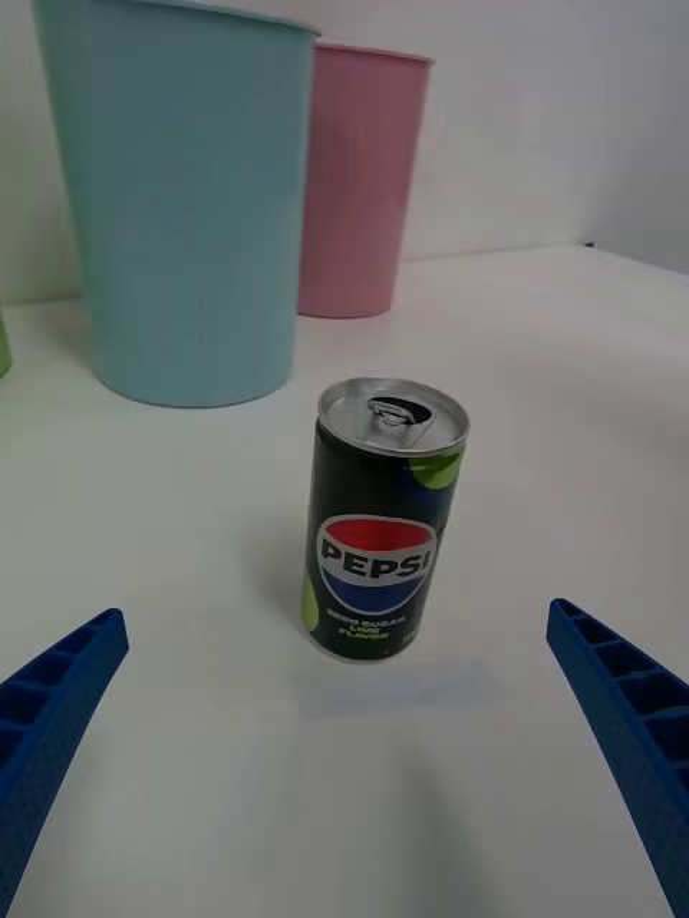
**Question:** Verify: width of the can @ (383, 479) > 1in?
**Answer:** yes

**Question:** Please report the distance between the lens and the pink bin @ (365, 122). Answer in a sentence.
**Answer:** The depth of the pink bin @ (365, 122) is 18.4in.

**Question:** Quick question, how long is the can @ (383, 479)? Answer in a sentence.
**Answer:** The longest visible dimension of the can @ (383, 479) is 4.4in.

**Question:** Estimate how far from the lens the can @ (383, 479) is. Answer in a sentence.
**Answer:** From the lens, the can @ (383, 479) is about 7.0in away.

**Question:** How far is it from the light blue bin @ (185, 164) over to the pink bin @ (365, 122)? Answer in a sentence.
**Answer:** The estimated distance from the pink bin @ (365, 122) to the light blue bin @ (185, 164) is 9.0in.

